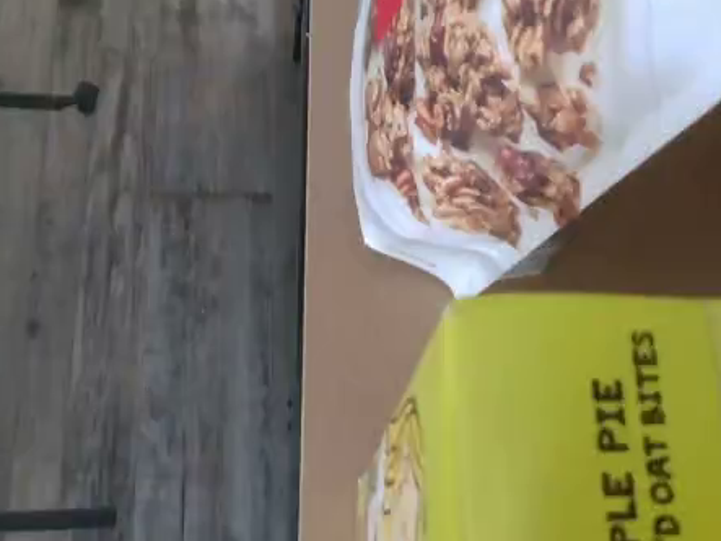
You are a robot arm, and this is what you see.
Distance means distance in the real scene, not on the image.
Please compute the straight-line distance between point [436, 51] and point [450, 266]. Round it. Reply in plain English.
About 7 cm, straight-line.
Estimate the camera's range to point [56, 199]. Round it. Reply in plain English.
I'd estimate 107 cm.
Please estimate how far point [0, 540] lies from point [292, 188]. Round it. Reply in plain English.
It comes to 47 cm.
Work out how far point [378, 109] is from the camera's viewpoint. Round it. Reply in plain English.
Close to 26 cm.
please estimate depth for point [0, 540]
Round it. Reply in plain English.
94 cm, roughly.
I want the one farther from the camera, point [292, 188] or point [436, 51]. Reply in plain English.
Point [292, 188], I'd say.
